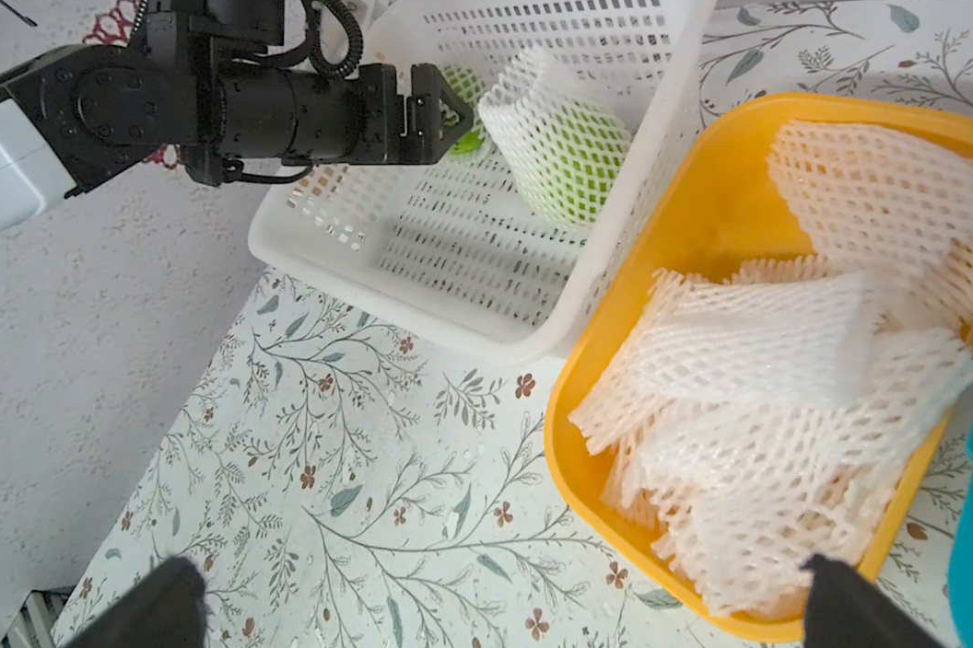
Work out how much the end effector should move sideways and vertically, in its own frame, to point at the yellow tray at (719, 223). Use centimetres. 13.2 centimeters to the right; 7.4 centimeters down
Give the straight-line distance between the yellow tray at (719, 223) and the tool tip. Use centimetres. approx. 33.2 centimeters
